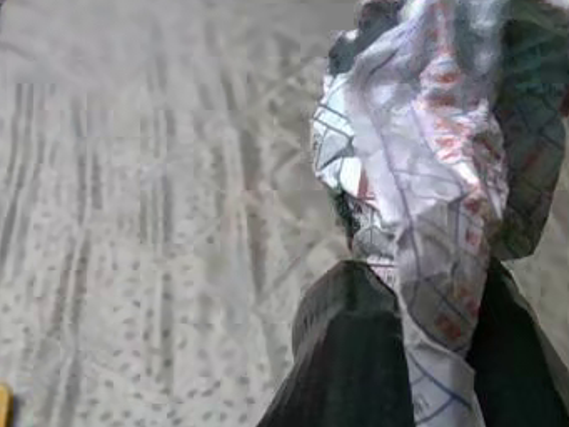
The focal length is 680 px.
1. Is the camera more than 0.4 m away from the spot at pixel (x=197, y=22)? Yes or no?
yes
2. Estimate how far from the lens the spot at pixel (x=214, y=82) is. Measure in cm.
79.0
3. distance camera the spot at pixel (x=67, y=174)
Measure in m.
0.690
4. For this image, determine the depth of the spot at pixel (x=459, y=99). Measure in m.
0.071
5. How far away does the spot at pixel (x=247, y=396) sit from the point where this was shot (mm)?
487
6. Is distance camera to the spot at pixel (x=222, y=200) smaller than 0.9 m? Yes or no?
yes
